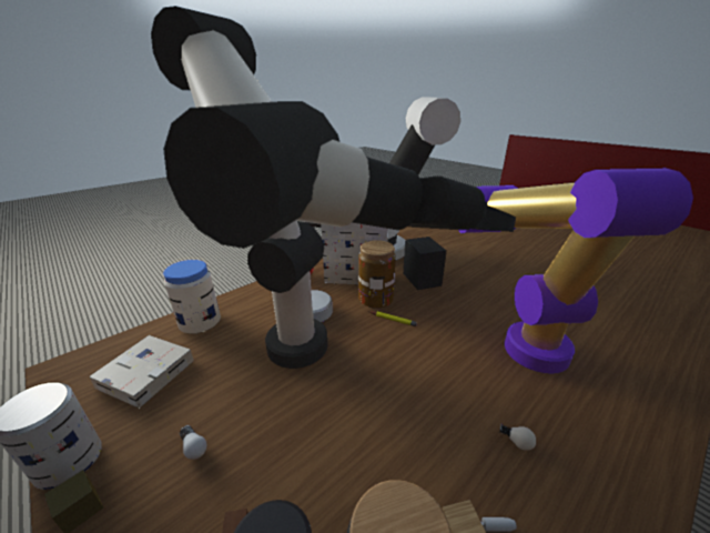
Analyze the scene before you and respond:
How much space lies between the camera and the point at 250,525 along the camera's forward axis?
273mm

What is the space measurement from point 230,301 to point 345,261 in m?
0.284

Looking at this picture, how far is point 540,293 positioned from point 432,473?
0.309 m

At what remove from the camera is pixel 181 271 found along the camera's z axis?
63.4 centimetres

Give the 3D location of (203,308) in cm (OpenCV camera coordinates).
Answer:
(-29.6, 8.1, 65.5)

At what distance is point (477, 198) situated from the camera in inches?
11.25

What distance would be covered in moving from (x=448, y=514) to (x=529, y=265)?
729 millimetres

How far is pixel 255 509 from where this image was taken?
28.5 centimetres

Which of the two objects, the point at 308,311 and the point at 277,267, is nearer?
the point at 277,267

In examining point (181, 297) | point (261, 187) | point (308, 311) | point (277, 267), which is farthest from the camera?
point (181, 297)

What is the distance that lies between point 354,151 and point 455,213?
9.7cm

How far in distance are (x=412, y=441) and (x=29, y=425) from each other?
1.494ft

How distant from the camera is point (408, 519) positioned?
0.278 m

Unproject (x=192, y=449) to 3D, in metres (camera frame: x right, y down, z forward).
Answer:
(-0.211, 0.237, 0.435)

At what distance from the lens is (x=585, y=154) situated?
51.98 inches

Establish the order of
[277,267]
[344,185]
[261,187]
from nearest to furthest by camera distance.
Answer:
[261,187]
[344,185]
[277,267]

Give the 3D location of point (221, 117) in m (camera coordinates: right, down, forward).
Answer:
(-0.074, -0.082, 0.185)

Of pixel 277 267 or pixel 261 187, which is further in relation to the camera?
pixel 277 267

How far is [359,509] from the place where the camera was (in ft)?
0.934

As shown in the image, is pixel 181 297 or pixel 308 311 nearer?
pixel 308 311

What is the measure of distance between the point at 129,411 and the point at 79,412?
4.03 inches

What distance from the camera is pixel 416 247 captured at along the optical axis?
0.799 meters

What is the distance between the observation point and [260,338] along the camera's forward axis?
663mm
